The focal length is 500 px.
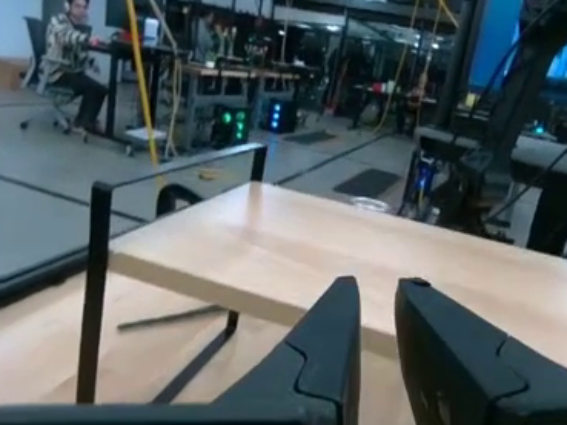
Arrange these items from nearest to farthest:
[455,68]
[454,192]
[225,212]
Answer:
[225,212], [454,192], [455,68]

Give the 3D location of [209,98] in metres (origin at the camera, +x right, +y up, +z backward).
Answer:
(-0.644, 1.007, -4.458)

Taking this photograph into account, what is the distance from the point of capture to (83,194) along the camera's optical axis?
9.867 ft

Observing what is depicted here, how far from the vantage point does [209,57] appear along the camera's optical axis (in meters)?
4.372

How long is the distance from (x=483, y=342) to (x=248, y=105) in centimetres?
478.3

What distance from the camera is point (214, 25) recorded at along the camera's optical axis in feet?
14.256

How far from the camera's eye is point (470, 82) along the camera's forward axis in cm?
103.4

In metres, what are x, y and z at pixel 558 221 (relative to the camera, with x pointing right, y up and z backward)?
(0.565, -0.019, -0.976)

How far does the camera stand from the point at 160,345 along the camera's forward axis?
43.6 centimetres

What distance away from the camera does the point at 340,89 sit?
481.2 centimetres

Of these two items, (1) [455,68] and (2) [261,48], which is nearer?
(1) [455,68]

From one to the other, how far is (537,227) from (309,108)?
4070mm

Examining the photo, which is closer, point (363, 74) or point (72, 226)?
point (72, 226)

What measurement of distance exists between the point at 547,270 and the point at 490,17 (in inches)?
33.84

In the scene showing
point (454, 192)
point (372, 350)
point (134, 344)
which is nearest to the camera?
point (372, 350)

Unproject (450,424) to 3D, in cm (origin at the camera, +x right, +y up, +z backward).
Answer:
(2.5, -3.1, -7.2)

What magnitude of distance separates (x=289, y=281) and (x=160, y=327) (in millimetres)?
252

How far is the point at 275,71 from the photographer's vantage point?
15.356 feet

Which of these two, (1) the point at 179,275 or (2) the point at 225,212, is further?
(2) the point at 225,212

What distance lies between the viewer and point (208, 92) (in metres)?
4.526

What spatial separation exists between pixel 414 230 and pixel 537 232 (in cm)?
77.4

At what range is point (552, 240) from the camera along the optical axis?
0.974 meters

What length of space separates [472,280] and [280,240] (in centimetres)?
11.7
